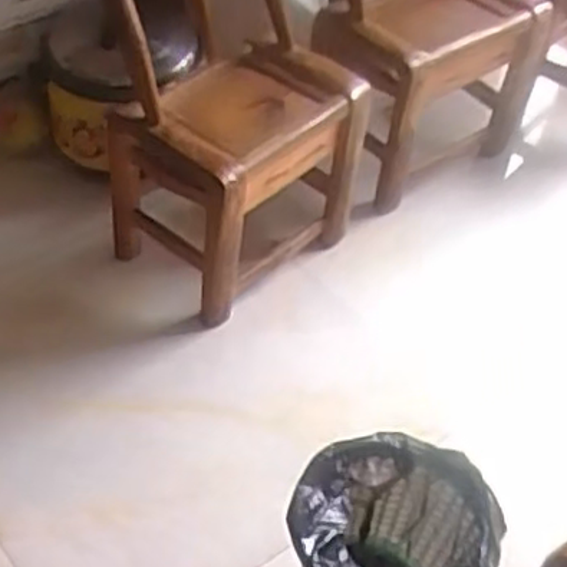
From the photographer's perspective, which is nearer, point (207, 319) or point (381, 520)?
point (381, 520)

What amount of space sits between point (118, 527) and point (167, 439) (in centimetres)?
18.2

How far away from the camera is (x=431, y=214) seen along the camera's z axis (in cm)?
180.3

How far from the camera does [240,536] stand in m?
1.299

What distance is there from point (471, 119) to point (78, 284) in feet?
2.695

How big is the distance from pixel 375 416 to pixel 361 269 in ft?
1.028

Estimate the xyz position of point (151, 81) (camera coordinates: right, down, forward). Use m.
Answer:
(-0.207, -0.312, 1.408)

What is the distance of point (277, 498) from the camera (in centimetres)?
132.8

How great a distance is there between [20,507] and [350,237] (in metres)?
0.790

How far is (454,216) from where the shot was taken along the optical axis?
1.861 meters

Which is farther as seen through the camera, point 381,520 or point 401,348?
point 401,348

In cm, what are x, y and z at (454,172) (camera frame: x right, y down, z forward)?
(34.0, -21.9, 187.8)

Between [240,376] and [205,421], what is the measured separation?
0.110 meters

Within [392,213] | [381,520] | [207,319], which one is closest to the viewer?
[381,520]

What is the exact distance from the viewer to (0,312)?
1644 mm

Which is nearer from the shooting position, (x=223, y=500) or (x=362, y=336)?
(x=223, y=500)

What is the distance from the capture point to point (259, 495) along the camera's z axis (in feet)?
4.379

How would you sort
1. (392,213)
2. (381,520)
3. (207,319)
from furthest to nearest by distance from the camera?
(392,213) → (207,319) → (381,520)

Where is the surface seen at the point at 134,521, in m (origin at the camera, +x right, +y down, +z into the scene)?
(-0.224, 0.358, 1.310)

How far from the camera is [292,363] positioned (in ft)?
5.193

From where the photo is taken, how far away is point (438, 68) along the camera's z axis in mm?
1663

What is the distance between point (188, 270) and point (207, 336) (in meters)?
0.137

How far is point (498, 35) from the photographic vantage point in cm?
169.8
